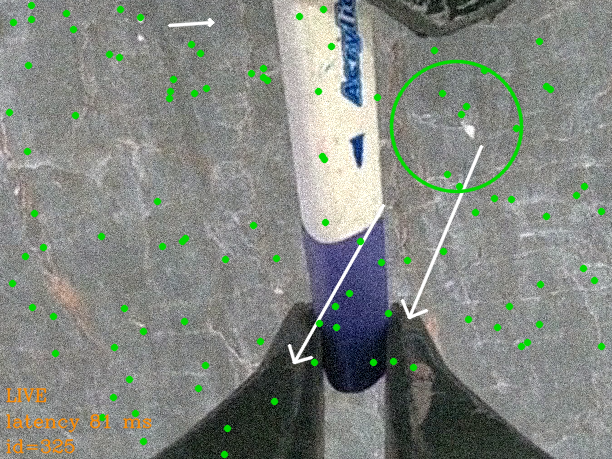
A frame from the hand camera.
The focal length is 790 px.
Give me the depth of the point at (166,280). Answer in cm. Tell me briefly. That's 34.8 cm.
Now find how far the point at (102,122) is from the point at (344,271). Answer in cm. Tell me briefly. Estimated: 23.4 cm.
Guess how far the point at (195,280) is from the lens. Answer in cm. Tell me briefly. Close to 34.4 cm.
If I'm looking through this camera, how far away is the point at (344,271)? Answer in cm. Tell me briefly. Roughly 11.6 cm from the viewpoint.
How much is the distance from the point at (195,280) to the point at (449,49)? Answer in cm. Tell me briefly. Around 14.7 cm.
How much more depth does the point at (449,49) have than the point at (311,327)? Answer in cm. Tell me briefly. 14.8 cm, approximately.
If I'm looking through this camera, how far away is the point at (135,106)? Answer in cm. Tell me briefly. Close to 32.0 cm.
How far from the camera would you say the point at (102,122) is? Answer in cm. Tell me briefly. It's 32.7 cm away.
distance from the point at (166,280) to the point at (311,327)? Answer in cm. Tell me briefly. 23.1 cm or so.
